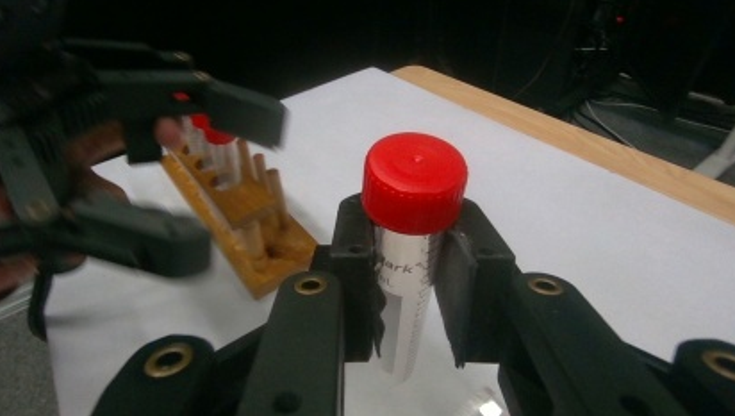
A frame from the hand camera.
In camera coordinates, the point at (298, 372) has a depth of 4.9 centimetres.
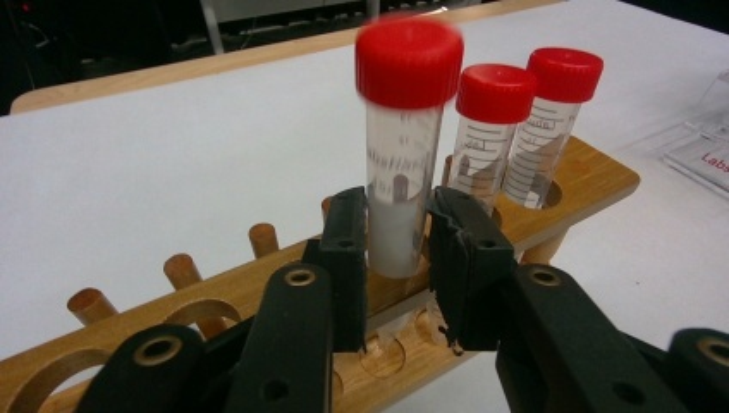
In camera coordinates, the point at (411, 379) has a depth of 16.0 centimetres.
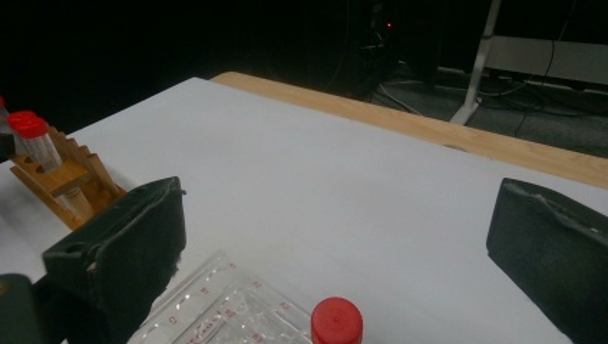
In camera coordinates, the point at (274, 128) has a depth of 49.0 centimetres.
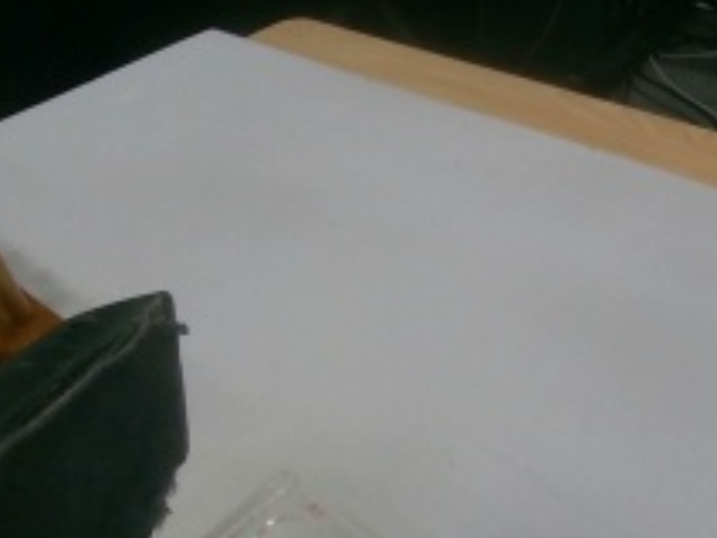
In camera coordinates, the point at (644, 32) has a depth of 183.9 centimetres.
